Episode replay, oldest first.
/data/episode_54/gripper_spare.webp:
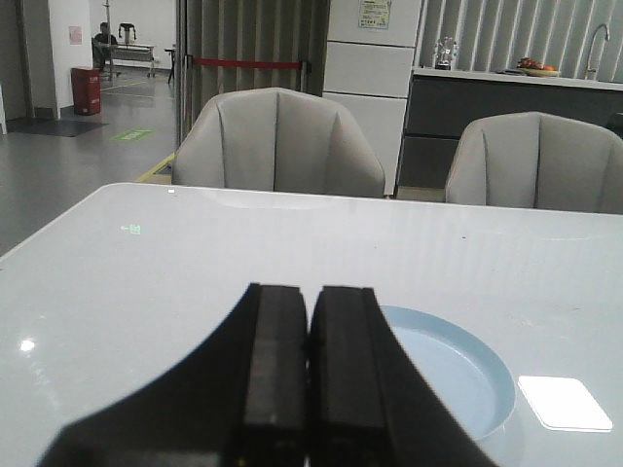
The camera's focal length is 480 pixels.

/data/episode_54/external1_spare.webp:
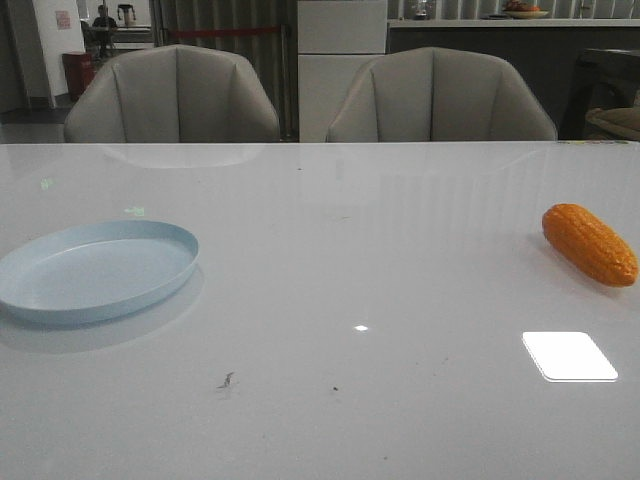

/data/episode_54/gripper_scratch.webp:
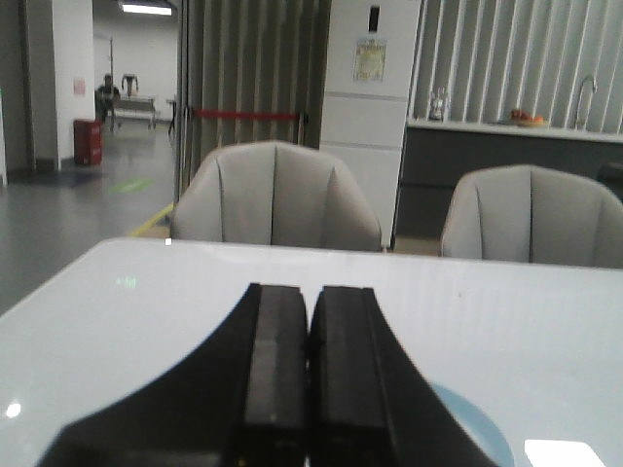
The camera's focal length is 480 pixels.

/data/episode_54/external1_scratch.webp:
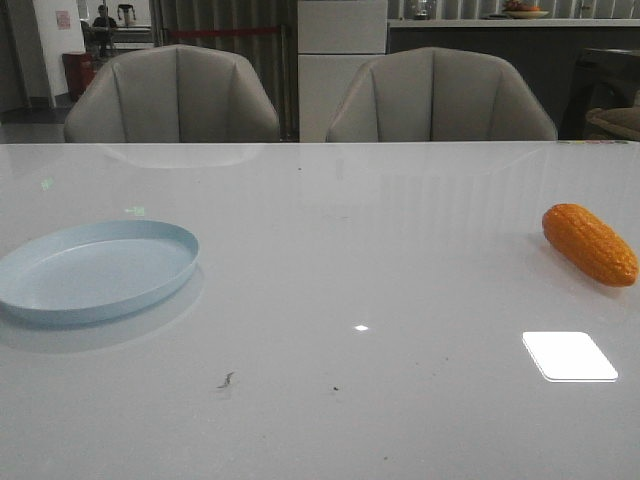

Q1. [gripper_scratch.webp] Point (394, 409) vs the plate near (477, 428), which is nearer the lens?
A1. Point (394, 409).

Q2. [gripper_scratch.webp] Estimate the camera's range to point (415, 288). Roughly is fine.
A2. 75 cm.

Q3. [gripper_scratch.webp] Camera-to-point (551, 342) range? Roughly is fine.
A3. 60 cm.

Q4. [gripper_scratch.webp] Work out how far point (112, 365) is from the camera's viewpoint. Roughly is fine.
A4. 50 cm.

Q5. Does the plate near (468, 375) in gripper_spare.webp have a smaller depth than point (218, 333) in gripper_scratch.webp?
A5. No.

